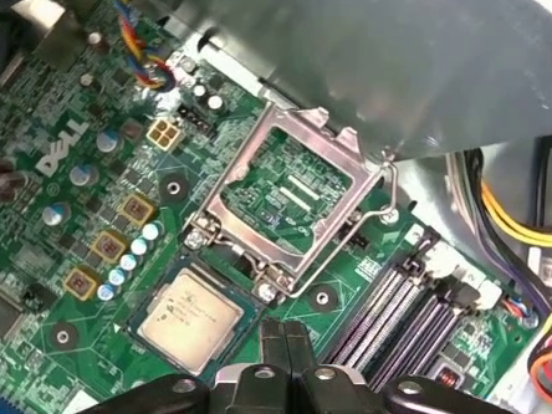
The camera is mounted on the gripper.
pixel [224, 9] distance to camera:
0.152 m.
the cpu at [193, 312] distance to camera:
0.196 m.
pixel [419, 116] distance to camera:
0.124 m.
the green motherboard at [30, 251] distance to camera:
0.198 m.
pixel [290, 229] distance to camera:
0.203 m.
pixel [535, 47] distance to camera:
0.069 m.
